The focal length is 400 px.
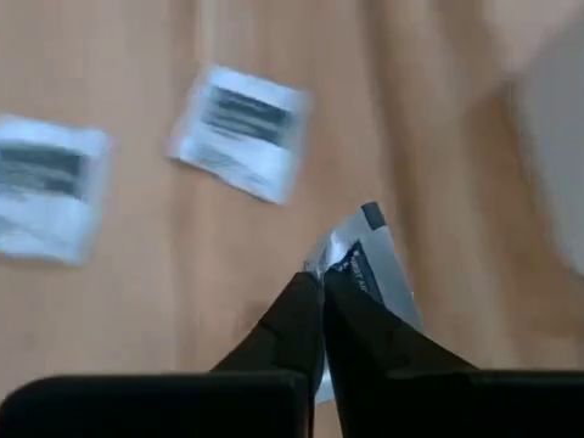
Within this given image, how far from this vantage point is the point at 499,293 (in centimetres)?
18.3

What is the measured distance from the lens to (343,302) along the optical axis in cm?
8.4

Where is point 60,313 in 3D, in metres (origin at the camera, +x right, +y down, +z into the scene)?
(-0.085, 0.035, 0.142)

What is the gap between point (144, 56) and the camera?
0.182 metres

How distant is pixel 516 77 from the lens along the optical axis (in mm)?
222

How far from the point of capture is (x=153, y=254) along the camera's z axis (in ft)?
0.511

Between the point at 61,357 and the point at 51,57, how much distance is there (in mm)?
128

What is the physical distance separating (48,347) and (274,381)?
13.8 cm

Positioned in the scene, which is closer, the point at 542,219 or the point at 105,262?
the point at 105,262

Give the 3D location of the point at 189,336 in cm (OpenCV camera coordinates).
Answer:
(-3.9, 4.5, 14.9)

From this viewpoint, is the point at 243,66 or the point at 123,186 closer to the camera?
the point at 123,186

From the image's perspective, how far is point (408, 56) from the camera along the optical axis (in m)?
0.216

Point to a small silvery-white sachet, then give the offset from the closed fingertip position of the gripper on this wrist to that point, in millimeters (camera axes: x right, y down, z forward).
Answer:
(366, 270), offset (12, -4, -2)

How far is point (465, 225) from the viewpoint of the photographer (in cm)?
19.0

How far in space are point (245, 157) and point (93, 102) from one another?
7.1cm

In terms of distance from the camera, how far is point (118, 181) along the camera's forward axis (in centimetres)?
16.1

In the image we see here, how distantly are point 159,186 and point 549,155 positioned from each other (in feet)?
0.612
